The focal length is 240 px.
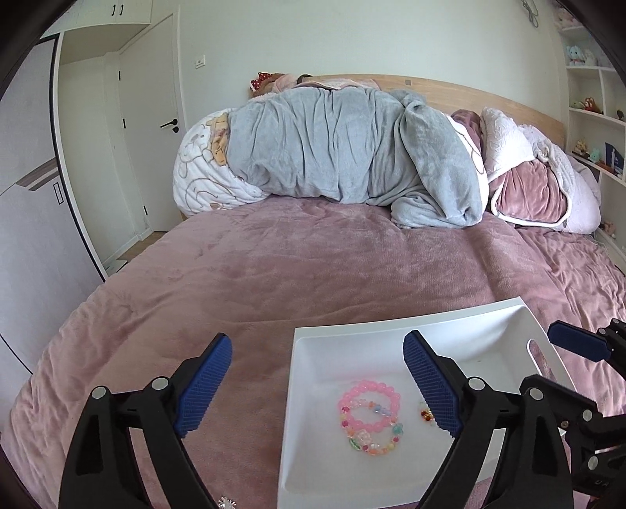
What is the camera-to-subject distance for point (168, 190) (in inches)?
67.61

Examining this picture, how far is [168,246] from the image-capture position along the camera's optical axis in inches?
22.22

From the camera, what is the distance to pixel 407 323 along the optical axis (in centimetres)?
23.4

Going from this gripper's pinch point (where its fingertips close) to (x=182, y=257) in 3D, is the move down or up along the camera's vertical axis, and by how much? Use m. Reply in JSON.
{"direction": "up", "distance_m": 0.067}

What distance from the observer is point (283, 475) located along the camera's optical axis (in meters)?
0.13

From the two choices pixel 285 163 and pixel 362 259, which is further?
pixel 285 163

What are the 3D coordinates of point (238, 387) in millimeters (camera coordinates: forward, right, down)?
(289, -106, 160)

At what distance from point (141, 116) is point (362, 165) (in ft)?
6.58

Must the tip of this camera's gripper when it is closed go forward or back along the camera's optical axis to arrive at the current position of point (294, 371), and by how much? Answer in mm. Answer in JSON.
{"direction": "forward", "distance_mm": 79}

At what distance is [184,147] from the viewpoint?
0.71 metres

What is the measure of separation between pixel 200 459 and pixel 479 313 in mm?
364

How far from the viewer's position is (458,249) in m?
0.48

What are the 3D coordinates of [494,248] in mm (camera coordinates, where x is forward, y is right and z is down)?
(432, 404, -49)

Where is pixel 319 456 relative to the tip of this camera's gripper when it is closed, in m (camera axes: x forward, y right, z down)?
(0.076, 0.005, 0.171)

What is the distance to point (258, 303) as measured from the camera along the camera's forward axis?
427 millimetres

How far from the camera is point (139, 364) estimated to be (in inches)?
11.46

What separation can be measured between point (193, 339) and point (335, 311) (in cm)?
24.2

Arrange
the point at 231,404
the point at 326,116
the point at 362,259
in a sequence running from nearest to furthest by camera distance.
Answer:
the point at 231,404 → the point at 362,259 → the point at 326,116

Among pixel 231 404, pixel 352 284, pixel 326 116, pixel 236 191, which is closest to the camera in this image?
pixel 231 404

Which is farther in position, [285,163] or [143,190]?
[143,190]

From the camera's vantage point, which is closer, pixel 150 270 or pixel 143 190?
pixel 150 270

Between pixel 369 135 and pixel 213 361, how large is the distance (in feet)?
2.44

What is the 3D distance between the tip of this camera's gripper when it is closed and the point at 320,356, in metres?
0.14

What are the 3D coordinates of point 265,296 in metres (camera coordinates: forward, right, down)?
(0.442, -0.094, 0.050)

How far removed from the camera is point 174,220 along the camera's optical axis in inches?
75.08

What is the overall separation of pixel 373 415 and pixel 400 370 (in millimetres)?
67

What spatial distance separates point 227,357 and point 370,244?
1.617ft
